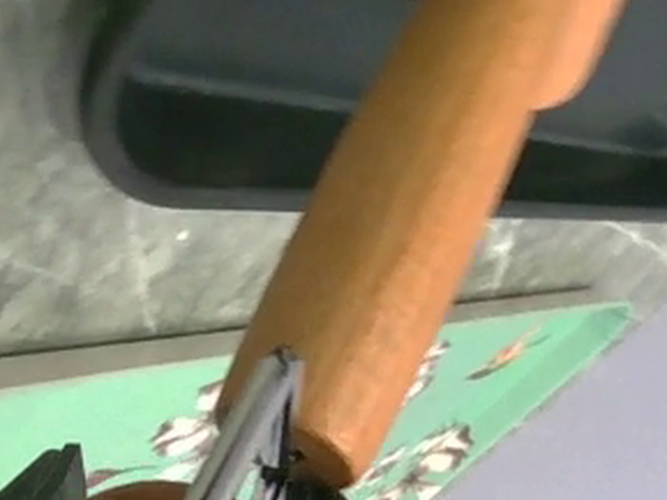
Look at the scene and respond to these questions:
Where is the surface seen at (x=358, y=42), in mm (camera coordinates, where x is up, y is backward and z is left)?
(50, -250, -5)

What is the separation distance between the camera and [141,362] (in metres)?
0.287

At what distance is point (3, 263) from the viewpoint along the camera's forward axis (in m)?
0.234

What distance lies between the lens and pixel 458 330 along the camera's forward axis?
0.455 meters

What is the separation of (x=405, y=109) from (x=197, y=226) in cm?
12.8

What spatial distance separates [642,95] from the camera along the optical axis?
0.377 meters

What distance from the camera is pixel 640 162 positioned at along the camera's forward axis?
0.412 metres

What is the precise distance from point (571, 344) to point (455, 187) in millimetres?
441

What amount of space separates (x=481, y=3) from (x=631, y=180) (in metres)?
0.249

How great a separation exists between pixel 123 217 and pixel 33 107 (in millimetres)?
54

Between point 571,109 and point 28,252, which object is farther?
point 571,109

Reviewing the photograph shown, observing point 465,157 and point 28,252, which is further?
point 28,252

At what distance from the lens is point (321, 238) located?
14.2 cm

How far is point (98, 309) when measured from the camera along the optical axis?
0.905ft

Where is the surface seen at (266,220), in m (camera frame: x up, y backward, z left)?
(0.008, -0.291, 0.020)

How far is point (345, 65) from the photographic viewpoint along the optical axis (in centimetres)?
25.3

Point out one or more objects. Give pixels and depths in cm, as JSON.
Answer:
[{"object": "wooden roller", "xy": [418, 144], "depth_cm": 15.0}]
